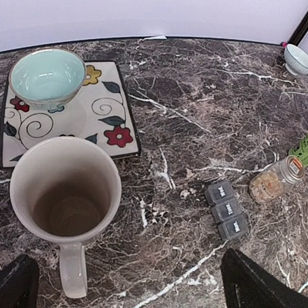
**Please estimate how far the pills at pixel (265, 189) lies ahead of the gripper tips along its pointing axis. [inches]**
7.9 in

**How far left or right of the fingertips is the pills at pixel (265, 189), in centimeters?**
21.1 cm to the right

